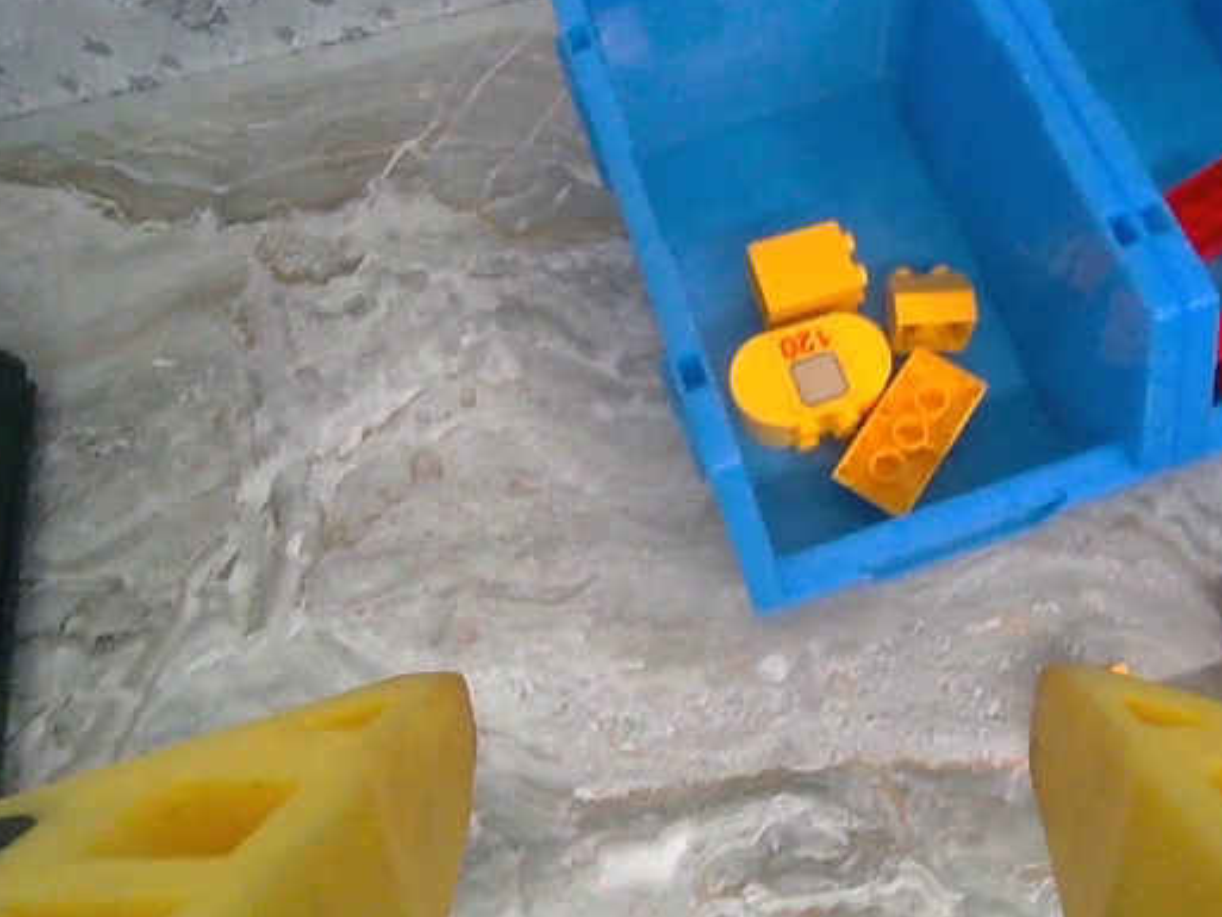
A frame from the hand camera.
Prompt: To be placed on the yellow lego at column 906, row 439, does the blue bin at column 965, row 53 have to go down or up in the frame?
Response: down

Prompt: Toward the yellow lego at column 906, row 439, how far does the rounded yellow brick at column 806, row 379 need to go in each camera direction: left/right, up/down, forward/back? Give it in m. No need to be exact.
Response: right by 0.04m, down by 0.02m and forward by 0.00m

Prompt: Looking at this image, is the rounded yellow brick at column 806, row 379 narrow enough for a gripper whose fingers open to 0.027m? Reply YES or NO.
Response: NO

Prompt: Is the width of the yellow lego at column 906, row 439 small enough for fingers that open to 0.07m? Reply YES or NO.
Response: YES

